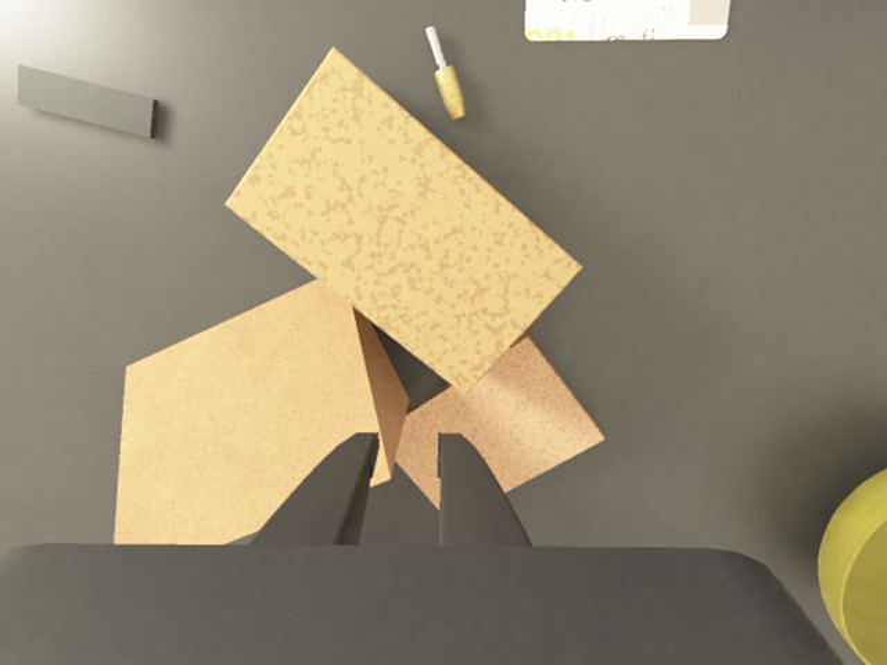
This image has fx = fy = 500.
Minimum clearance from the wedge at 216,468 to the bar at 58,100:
4 inches
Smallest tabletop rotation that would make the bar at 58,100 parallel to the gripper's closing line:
13 degrees
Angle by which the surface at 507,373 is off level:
9 degrees
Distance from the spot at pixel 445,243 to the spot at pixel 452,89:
3 inches
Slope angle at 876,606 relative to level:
38 degrees
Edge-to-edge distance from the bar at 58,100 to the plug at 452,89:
5 inches
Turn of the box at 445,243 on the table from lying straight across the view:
40 degrees
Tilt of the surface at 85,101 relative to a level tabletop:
0 degrees
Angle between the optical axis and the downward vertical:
15 degrees
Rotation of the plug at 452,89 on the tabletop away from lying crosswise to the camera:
70 degrees
